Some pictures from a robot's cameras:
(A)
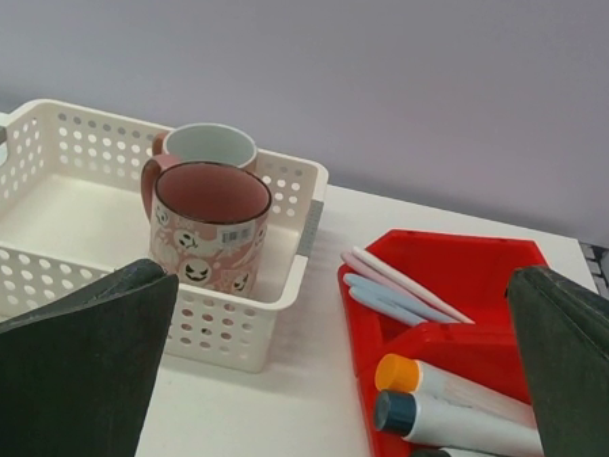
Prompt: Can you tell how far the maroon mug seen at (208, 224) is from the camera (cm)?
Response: 40.8 cm

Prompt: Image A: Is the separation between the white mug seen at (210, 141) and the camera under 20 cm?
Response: no

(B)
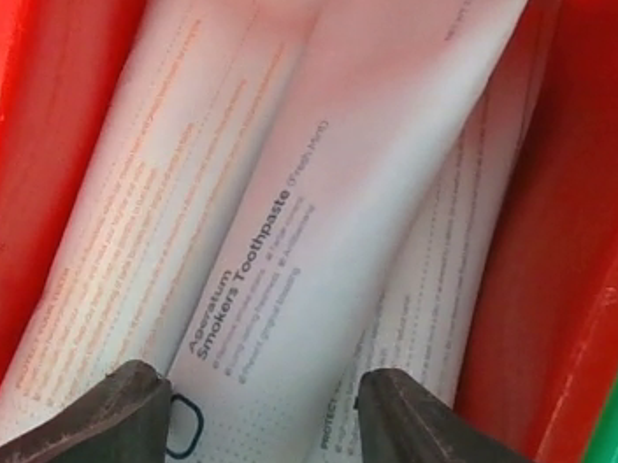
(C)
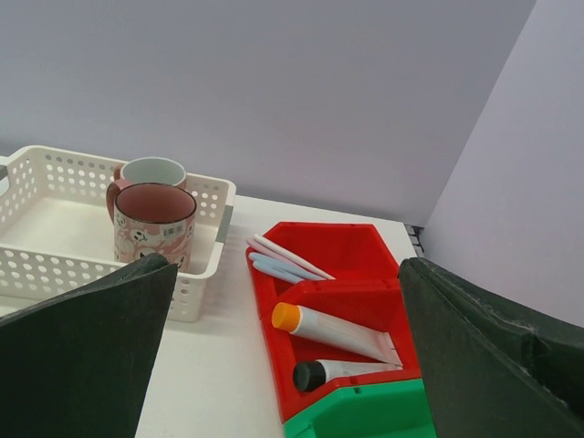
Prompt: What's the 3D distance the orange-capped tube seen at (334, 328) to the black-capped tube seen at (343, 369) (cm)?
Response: 5.5 cm

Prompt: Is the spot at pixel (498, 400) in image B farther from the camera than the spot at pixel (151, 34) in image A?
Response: no

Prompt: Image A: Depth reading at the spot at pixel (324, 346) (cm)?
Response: 49.7 cm

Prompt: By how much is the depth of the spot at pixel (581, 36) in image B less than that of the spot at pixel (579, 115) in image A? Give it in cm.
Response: 44.4 cm

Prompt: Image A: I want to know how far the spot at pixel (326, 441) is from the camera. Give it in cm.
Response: 42.7 cm

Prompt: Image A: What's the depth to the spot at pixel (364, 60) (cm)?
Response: 62.6 cm

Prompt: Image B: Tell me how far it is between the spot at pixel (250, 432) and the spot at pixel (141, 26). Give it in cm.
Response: 9.3 cm

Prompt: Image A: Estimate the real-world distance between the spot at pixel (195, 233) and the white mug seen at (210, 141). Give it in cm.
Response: 14.9 cm

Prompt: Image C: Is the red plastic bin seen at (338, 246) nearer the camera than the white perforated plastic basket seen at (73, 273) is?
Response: no

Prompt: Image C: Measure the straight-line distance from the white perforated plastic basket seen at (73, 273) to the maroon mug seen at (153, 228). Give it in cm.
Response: 9.8 cm

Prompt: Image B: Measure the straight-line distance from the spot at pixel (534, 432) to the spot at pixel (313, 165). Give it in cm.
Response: 6.4 cm

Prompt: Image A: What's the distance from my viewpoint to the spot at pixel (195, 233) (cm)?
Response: 41.3 cm

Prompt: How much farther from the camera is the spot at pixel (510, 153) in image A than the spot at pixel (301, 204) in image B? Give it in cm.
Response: 51.0 cm

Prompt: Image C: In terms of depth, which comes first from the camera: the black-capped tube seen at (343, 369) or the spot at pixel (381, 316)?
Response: the black-capped tube seen at (343, 369)

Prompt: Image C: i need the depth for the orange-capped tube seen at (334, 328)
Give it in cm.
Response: 42.5 cm

